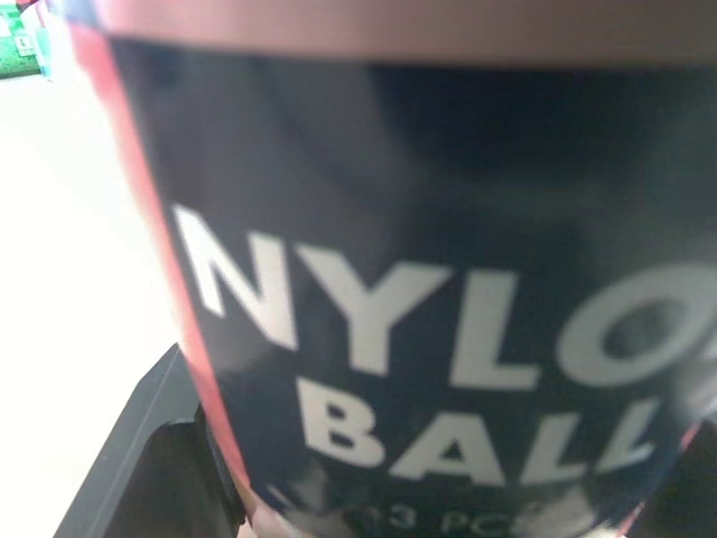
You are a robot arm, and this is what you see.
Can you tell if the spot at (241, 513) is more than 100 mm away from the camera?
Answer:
nope
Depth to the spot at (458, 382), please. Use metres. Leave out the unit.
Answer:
0.055
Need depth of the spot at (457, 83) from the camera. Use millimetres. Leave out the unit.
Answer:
39
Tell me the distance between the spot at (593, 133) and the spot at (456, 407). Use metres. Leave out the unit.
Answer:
0.036
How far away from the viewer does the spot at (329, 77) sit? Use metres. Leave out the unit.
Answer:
0.040
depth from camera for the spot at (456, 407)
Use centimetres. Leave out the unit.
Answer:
5.7
